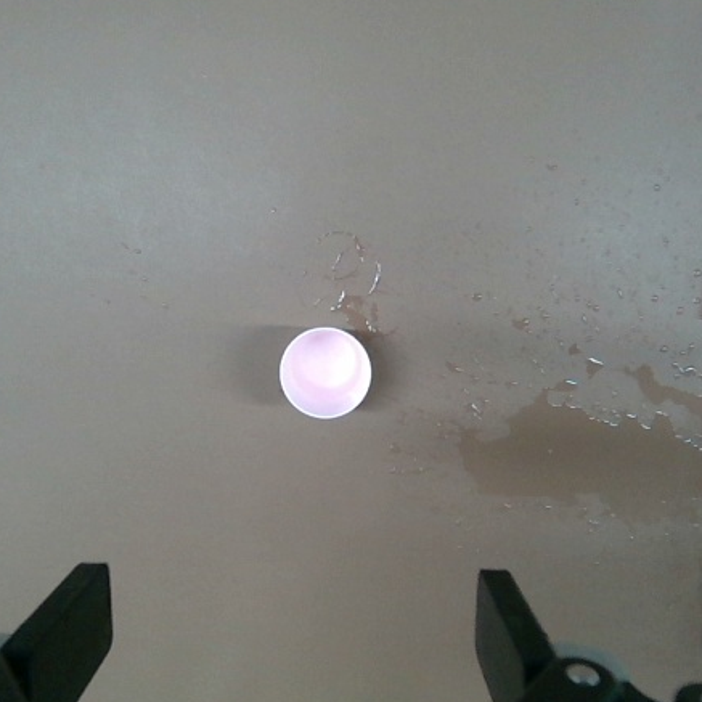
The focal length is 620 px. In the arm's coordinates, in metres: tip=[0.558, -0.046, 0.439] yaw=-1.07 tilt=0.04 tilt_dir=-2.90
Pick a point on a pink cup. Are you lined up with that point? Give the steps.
Pink cup: at (323, 368)
Spot straight below the gripper: (328, 378)
Offset right in the picture: about -0.004 m
Offset up in the picture: about 0.009 m
Picture right, in the arm's axes = (cos(yaw), sin(yaw)) = (cos(-1.07), sin(-1.07)) = (0.480, -0.877)
Picture up, in the arm's axes = (-sin(yaw), cos(yaw)) = (0.877, 0.480)
Move = offset right * picture right + offset up * picture up = -0.004 * (0.480, -0.877) + 0.009 * (0.877, 0.480) = (0.006, 0.008) m
Target = tip + move = (0.558, -0.046) + (0.006, 0.008) = (0.564, -0.038) m
Distance to move = sqrt(0.006^2 + 0.008^2) = 0.010 m
Lined up (within 0.02 m)? 0.010 < 0.02, so yes
